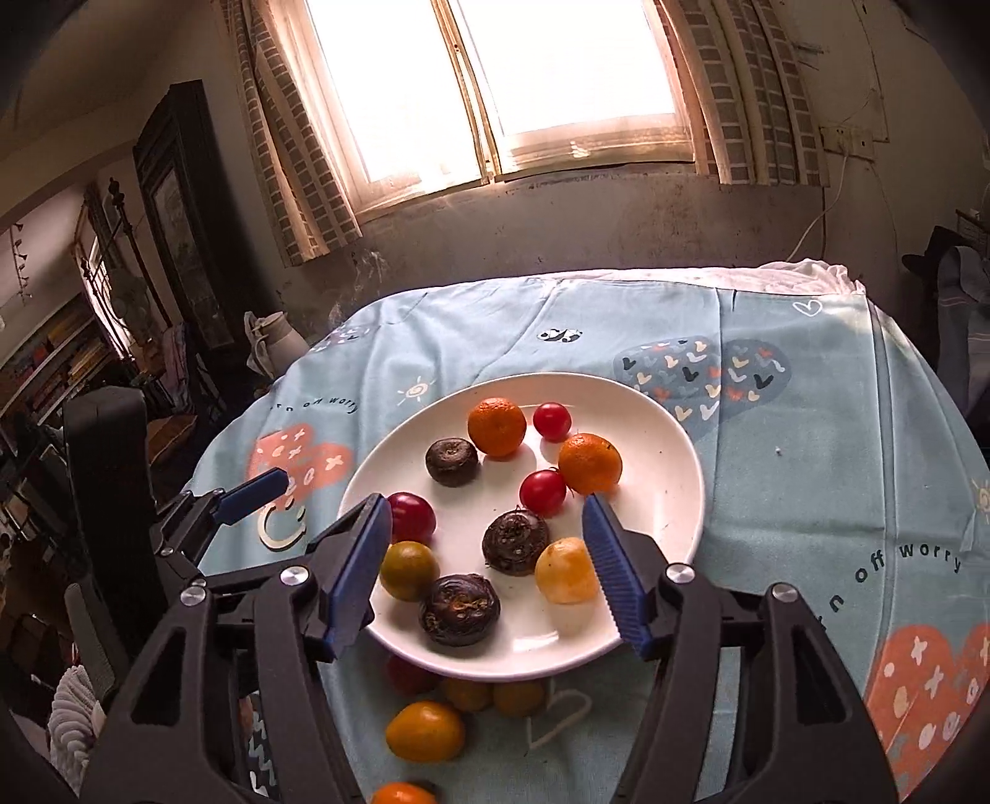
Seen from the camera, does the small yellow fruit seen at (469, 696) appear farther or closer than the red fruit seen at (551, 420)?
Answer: Closer
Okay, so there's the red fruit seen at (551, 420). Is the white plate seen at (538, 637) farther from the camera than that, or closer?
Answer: Closer
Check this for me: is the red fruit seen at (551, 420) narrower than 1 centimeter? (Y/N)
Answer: N
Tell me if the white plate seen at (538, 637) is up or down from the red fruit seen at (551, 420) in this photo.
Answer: Down
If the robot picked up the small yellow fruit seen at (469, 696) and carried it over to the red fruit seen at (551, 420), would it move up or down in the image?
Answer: Up
